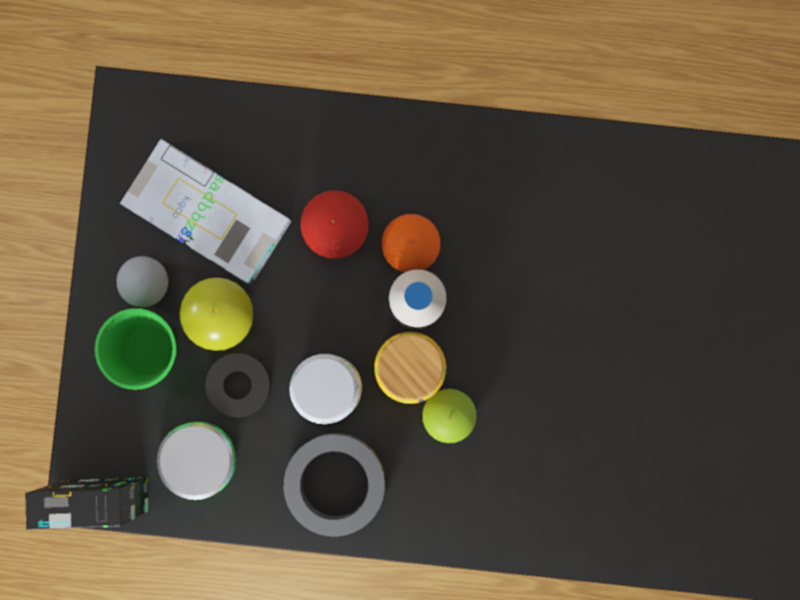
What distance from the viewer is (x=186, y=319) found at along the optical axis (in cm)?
178.5

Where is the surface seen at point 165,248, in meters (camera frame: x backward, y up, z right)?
(-1.850, 0.059, -0.267)

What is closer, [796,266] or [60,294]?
[796,266]

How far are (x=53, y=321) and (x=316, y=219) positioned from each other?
938mm

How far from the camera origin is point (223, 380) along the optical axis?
5.986 ft

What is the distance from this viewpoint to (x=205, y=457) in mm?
1805

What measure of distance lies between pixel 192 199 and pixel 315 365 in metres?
0.26

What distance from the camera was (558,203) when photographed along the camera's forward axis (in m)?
1.85

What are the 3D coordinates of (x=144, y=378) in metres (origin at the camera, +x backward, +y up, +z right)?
(-1.807, -0.087, -0.284)

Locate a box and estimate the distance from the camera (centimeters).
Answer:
(205, 212), 181.7 centimeters

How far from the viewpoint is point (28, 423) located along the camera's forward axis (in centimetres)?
258.6

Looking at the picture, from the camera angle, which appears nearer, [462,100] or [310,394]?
[310,394]

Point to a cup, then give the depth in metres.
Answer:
[135, 349], 1.841 metres

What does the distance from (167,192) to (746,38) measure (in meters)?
1.18

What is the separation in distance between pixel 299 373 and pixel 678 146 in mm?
515

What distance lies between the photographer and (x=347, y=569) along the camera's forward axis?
8.452ft

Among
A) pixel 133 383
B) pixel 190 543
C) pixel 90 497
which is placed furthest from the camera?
pixel 190 543

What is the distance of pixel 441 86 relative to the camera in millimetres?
2610

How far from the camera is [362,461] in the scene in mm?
1792
